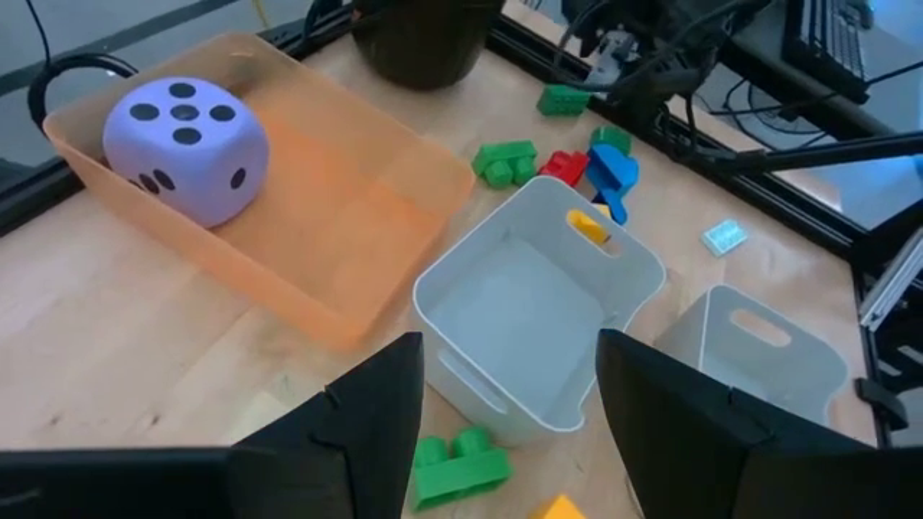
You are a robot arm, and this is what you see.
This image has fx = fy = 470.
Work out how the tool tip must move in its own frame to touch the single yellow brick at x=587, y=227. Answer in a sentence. In gripper coordinates, the offset from the fingertips to the single yellow brick at x=587, y=227 is 101 millimetres to the right, 58 millimetres down and 317 millimetres forward.
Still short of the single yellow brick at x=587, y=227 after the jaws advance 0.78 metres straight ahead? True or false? False
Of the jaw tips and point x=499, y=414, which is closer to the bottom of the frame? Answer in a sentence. Point x=499, y=414 is closer to the bottom edge than the jaw tips.
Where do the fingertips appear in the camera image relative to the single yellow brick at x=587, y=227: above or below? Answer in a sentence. In the camera image, the fingertips are below the single yellow brick at x=587, y=227.
